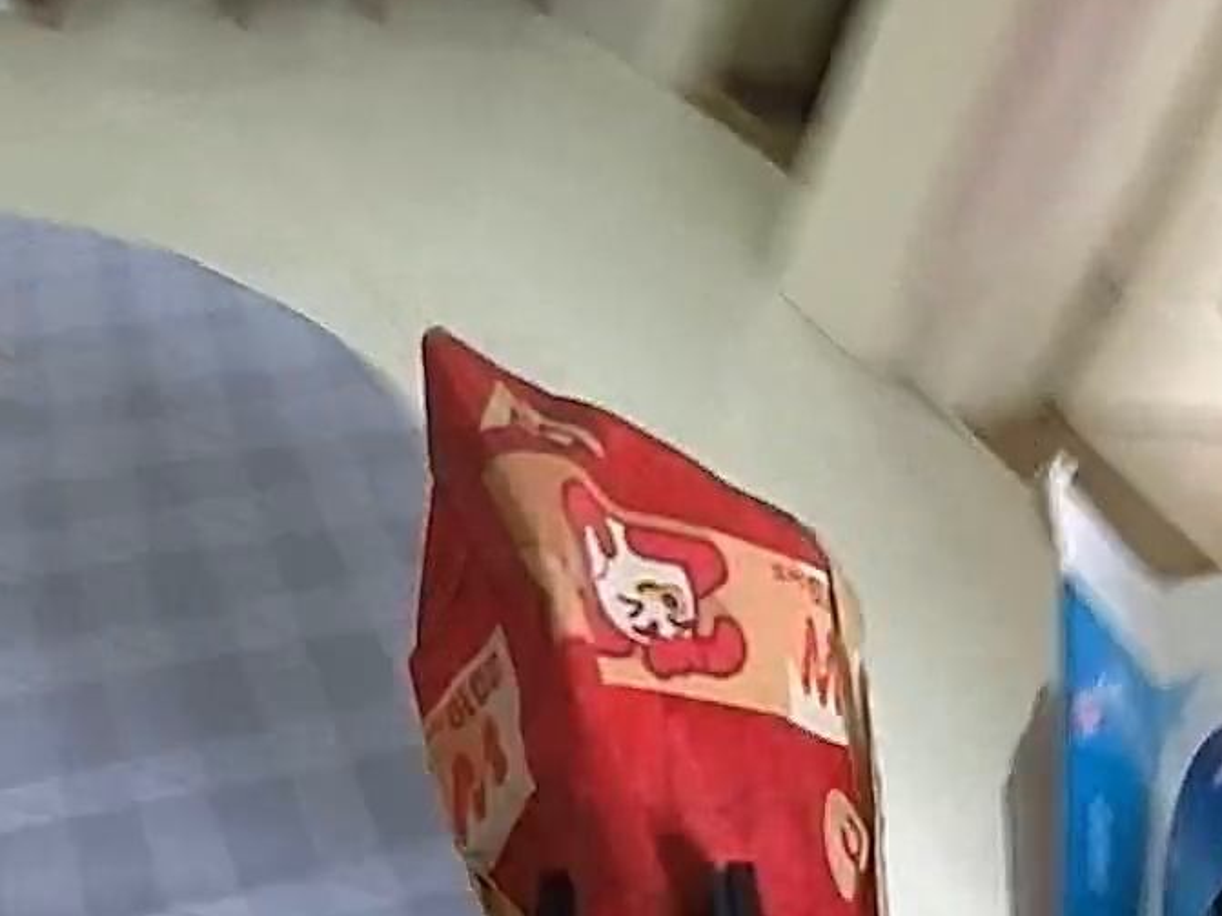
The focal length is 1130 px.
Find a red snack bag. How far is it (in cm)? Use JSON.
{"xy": [656, 718], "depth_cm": 11.8}
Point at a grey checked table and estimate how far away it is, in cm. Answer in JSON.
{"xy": [46, 718], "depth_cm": 23.0}
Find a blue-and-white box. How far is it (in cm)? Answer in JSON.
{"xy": [1193, 754], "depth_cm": 18.6}
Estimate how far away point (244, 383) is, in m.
0.328
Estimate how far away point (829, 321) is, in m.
1.930
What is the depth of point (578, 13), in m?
2.853
